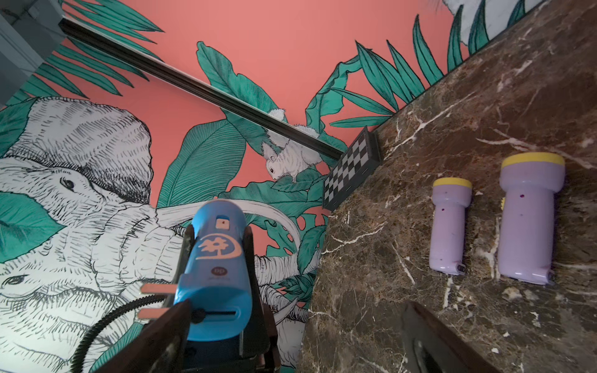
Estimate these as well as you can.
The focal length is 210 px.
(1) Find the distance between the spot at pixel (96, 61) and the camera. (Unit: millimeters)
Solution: 618 mm
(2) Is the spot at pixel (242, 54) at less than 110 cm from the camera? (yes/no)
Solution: yes
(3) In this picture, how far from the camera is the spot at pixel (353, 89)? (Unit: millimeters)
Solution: 564 mm
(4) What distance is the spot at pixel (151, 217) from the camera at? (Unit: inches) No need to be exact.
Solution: 23 in
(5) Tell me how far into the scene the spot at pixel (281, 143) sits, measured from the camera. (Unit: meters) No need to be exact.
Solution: 0.78 m
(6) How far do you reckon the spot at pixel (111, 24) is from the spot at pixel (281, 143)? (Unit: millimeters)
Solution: 579 mm
